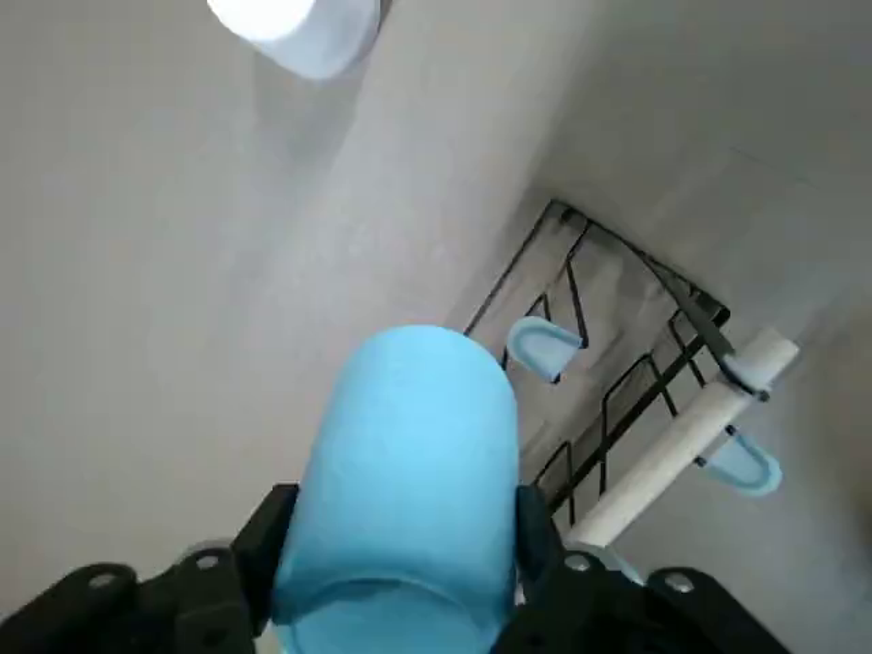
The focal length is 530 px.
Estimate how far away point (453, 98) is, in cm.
31.6
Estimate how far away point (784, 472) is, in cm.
37.6
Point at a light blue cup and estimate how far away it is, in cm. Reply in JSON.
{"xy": [398, 559], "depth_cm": 10.4}
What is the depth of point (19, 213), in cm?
37.5
